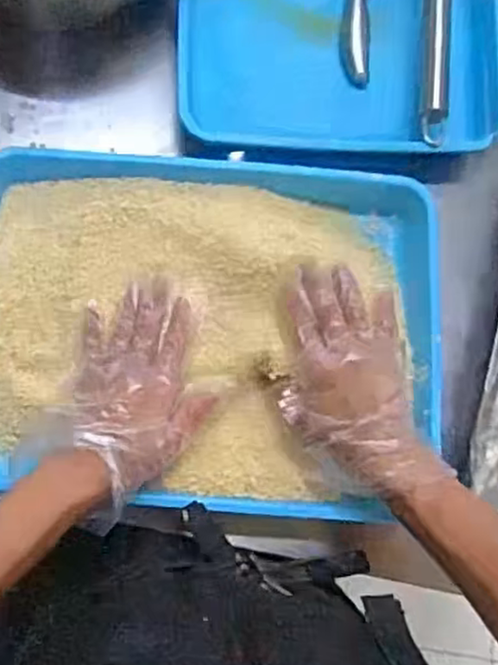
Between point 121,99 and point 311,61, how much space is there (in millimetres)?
189

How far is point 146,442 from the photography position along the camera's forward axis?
1.597ft

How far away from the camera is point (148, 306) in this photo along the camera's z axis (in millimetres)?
537

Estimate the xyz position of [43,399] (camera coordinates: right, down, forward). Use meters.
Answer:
(-0.171, 0.056, 0.528)

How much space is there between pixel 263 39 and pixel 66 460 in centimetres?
45.8

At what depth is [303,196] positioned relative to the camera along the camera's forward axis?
0.639m

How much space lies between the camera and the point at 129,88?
0.651 metres

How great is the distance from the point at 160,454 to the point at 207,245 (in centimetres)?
18.3

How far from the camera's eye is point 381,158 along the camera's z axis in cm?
65.1

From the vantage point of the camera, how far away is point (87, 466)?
0.471 m

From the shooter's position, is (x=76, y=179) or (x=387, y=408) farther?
(x=76, y=179)

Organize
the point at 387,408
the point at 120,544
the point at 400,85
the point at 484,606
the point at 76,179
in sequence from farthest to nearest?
1. the point at 400,85
2. the point at 76,179
3. the point at 387,408
4. the point at 120,544
5. the point at 484,606

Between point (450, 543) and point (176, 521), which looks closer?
point (450, 543)

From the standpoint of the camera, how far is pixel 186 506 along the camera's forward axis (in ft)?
1.691

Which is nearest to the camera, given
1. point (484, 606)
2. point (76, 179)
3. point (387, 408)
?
point (484, 606)

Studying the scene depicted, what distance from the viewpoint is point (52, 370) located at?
0.538 m

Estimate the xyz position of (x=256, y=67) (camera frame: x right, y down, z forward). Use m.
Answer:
(0.004, -0.256, 0.664)

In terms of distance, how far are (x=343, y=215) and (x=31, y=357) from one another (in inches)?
12.27

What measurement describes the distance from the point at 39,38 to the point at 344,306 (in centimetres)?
38.3

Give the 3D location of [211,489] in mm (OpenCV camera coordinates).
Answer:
(-32, 127, 533)

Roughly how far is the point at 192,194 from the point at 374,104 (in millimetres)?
198

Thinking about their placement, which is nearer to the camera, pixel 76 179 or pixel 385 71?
pixel 76 179

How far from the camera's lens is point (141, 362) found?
509 mm
